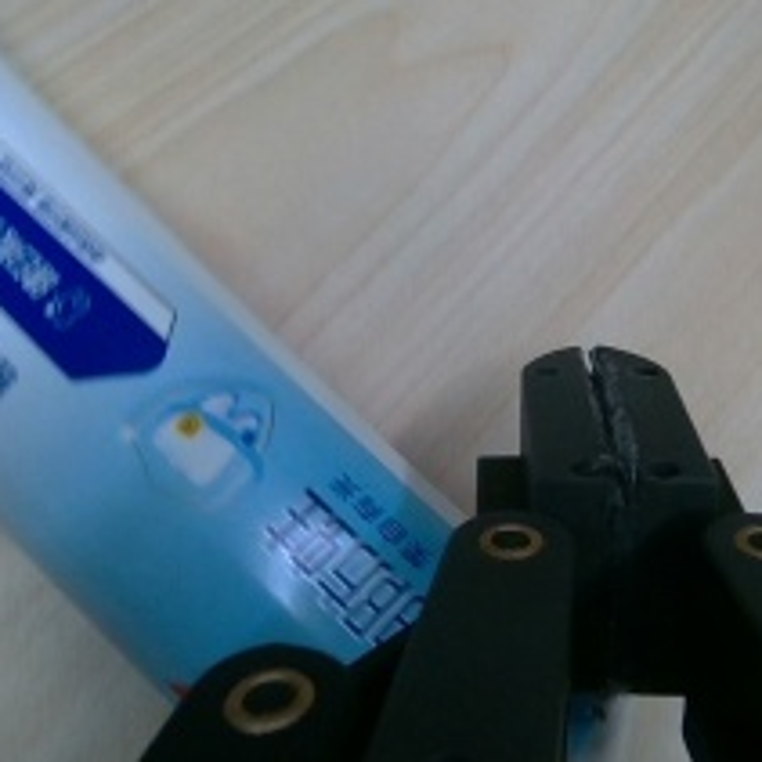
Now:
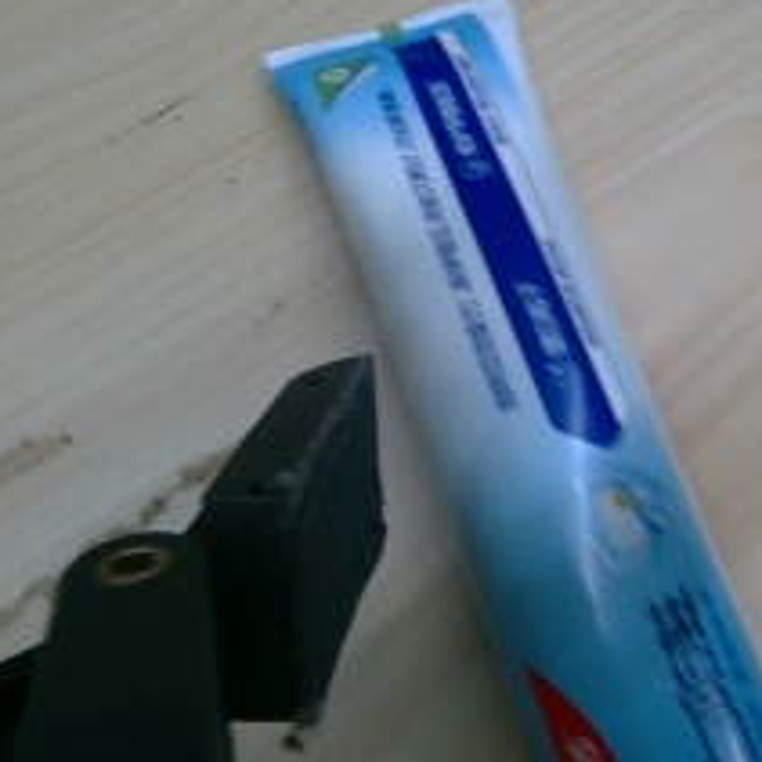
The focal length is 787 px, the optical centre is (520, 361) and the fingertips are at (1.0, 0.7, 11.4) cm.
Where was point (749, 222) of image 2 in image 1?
[377, 140]
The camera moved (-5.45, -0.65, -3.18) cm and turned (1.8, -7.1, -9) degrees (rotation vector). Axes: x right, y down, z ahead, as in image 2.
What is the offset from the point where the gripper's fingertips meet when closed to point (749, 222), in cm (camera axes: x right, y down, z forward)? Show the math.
Match in image 1: (377, 140)
Lens distortion: small
Without the rotation = (377, 140) rotated by (-1.8, 7.1, 9) degrees = (510, 157)
Parallax in x = 510 - 749 = -239 px
Pixels from centre = 510 - 520 = -10 px
Depth = (focal length · move right - pixels from centre · move ahead) / parallax = (787 · (-5.45) - (-10) · (-3.18)) / (-239) = (-4289.15 - 31.8) / (-239) = -4320.95 / (-239) = 18.1 cm
Right of the camera = (x - centre x) · depth / focal length = (749 - 520) · 18.1 / 787 = 5.3 cm
Down from the camera = (y - centre y) · depth / focal length = (222 - 361) · 18.1 / 787 = -3.2 cm
Offset = (right, down, depth) - fingertips = (5.3, -3.2, 18.1) - (1.0, 0.7, 11.4) = (4.3, -3.9, 6.7) cm
Between the fingers? no
